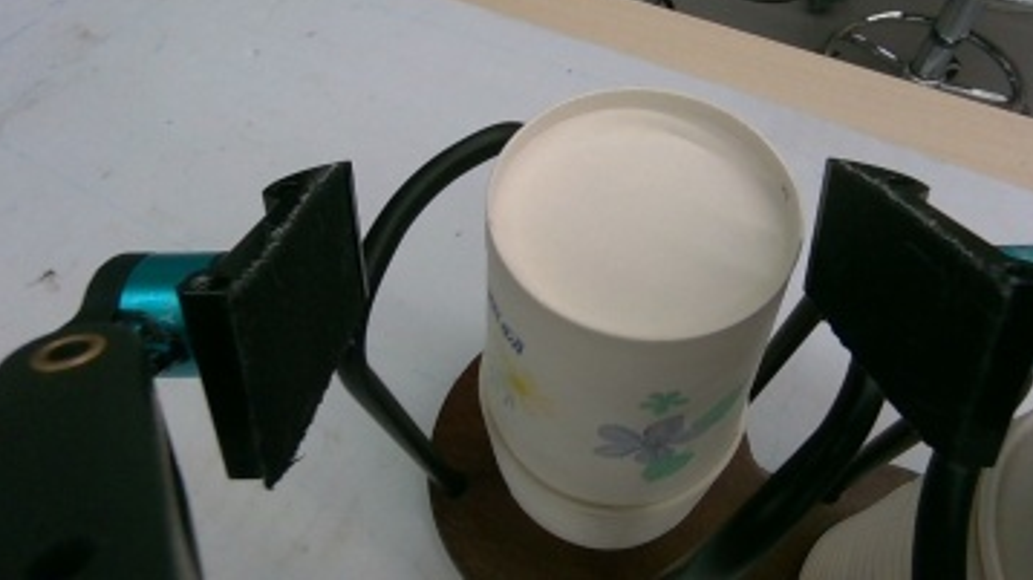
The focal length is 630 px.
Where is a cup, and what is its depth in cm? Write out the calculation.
Pixel: (644, 226)
Opposite edges: (489, 312), (771, 325)
Size in pixels = √((771 - 489)² + (325 - 312)²) = 282 px
True size ≈ 4.9 cm
Depth = focal length × true size / size in pixels = 630 × 4.9 / 282 = 10.9 cm
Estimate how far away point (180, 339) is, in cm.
7.5
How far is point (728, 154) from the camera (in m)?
0.12
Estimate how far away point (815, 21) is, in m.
1.39
